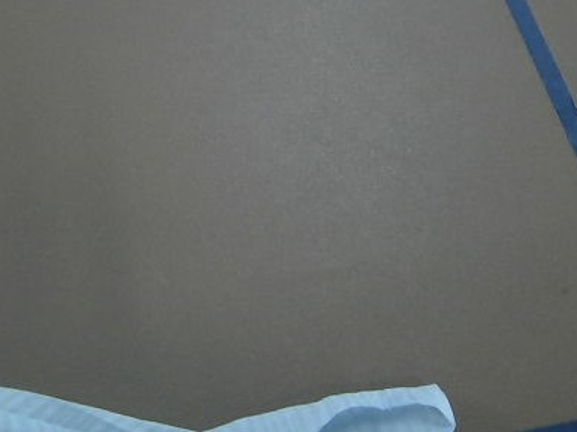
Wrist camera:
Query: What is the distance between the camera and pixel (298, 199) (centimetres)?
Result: 30.3 cm
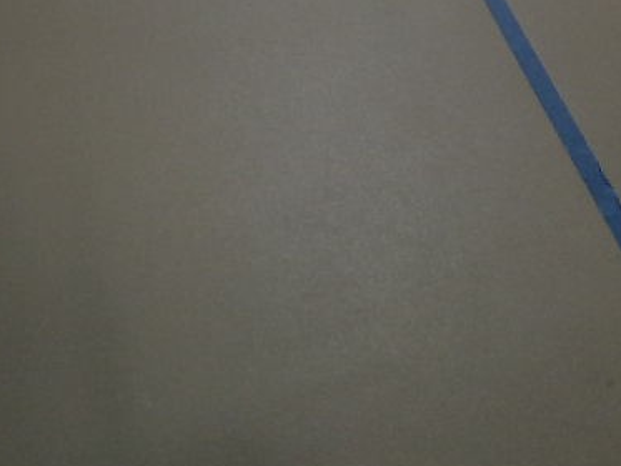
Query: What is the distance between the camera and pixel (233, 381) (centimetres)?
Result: 28.0 cm
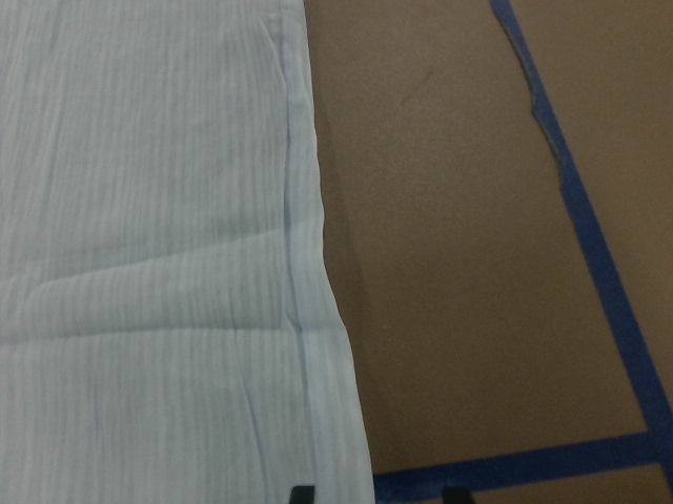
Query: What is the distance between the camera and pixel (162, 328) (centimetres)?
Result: 19.7 cm
